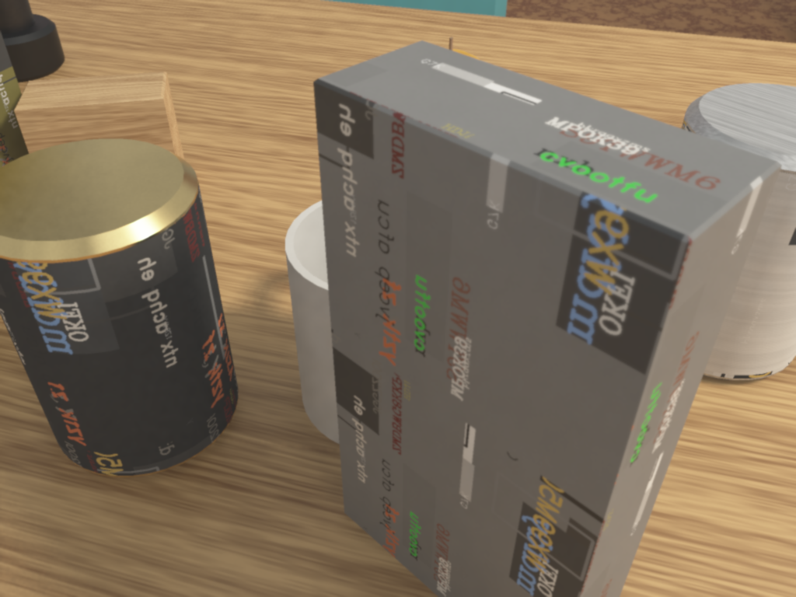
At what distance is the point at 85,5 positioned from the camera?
731 mm

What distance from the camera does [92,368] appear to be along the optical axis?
0.788 ft

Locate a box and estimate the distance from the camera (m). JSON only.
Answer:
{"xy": [517, 314], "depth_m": 0.151}

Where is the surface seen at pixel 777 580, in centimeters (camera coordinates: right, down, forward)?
(13.0, 9.7, 24.9)

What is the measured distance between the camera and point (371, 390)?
211 mm

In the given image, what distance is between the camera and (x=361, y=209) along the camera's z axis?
0.174 meters

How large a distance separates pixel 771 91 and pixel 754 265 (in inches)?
3.00

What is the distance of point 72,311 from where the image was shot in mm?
225

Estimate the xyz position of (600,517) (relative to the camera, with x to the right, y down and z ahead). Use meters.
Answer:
(0.045, 0.049, 0.162)

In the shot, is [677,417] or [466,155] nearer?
[466,155]

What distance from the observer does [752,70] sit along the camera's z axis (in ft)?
1.981

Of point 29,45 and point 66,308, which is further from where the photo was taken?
point 29,45

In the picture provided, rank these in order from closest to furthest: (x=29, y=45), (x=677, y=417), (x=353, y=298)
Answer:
(x=677, y=417), (x=353, y=298), (x=29, y=45)

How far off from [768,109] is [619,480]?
0.648 feet

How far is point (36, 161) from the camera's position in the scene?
251mm

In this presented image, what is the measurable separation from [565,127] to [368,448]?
125 mm

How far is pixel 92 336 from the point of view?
0.232m

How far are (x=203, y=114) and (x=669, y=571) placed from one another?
43.5 centimetres
